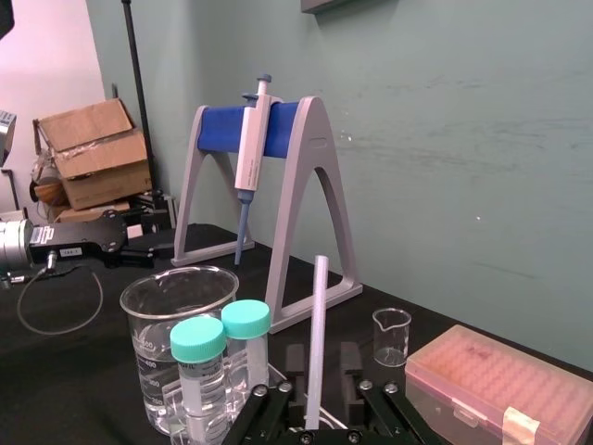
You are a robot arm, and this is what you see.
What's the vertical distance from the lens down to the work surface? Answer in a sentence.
The camera is at 25.0cm.
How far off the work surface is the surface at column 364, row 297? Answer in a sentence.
It's 0.0cm up.
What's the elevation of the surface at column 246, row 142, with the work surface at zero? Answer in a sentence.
It's 22.2cm up.
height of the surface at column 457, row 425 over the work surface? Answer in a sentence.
Its height is 2.3cm.
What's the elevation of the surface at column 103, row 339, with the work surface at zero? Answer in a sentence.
Its height is 0.0cm.
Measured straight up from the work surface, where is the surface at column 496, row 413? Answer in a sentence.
It's 5.0cm up.
